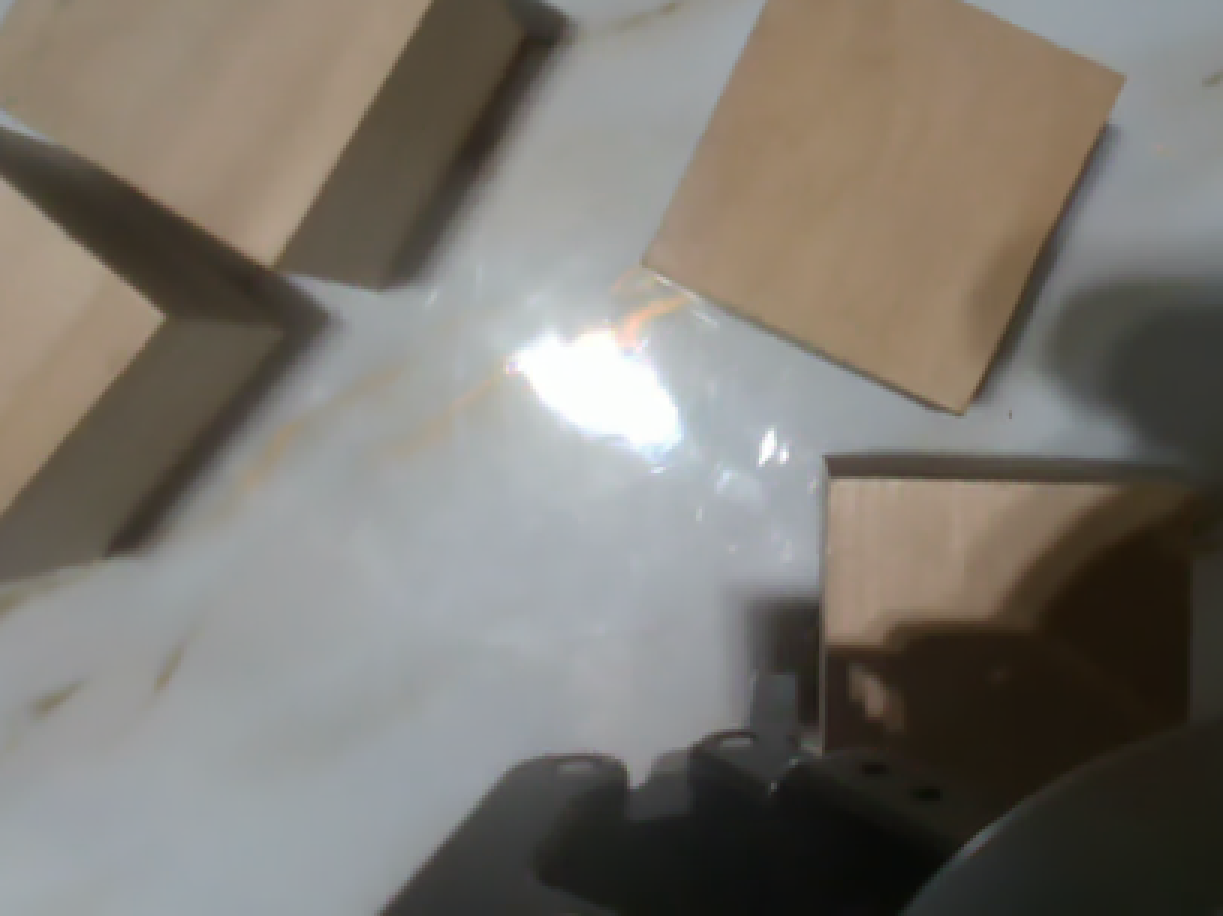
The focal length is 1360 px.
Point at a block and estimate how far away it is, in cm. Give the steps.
Pixel: (887, 164)
Endpoints: (802, 344), (963, 4)
Size in the image = sqrt((963 - 802)^2 + (344 - 4)^2) = 376 px
True size: about 6.0 cm
Distance from the camera = focal length * true size / size in the image = 1360 * 6.0 / 376 = 21.7 cm
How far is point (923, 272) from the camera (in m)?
0.218
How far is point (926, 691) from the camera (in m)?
0.215
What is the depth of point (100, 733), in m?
0.277
